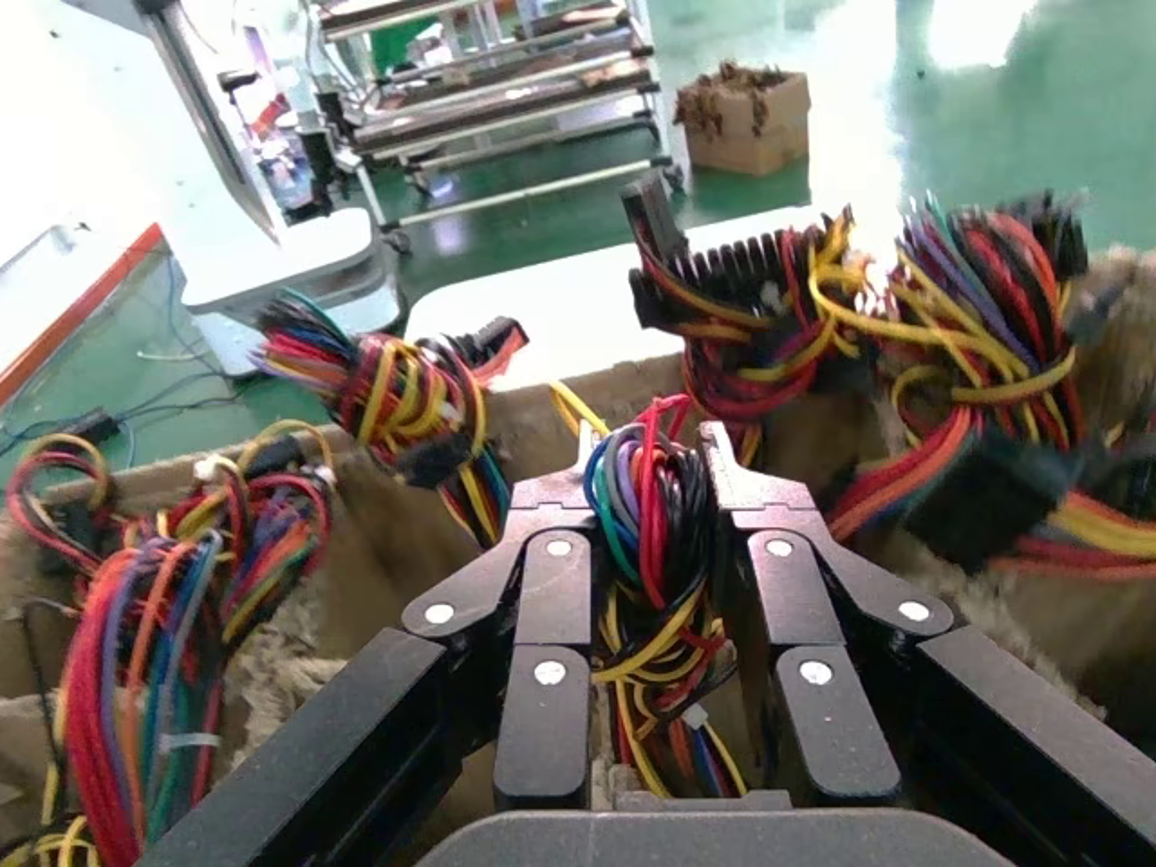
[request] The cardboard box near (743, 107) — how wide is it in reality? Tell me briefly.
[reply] About 1.6 feet.
